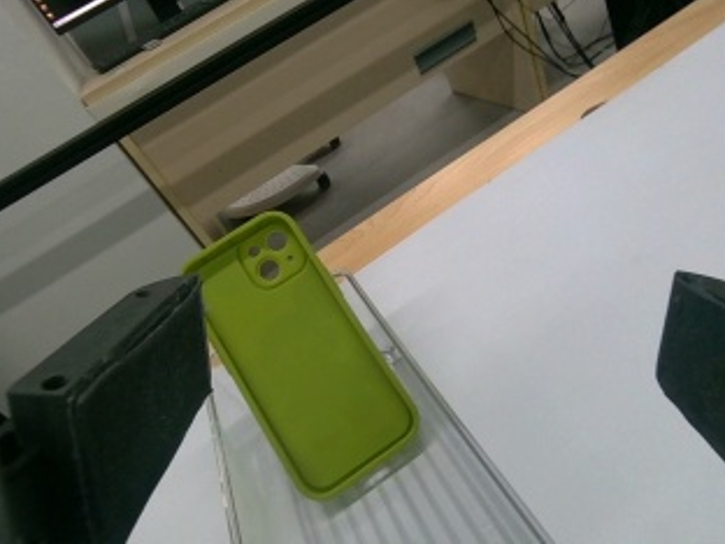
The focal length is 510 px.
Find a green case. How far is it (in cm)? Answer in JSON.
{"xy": [333, 410], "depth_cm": 27.9}
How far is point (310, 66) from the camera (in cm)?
137.1
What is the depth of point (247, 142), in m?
1.397
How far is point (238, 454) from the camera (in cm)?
32.9
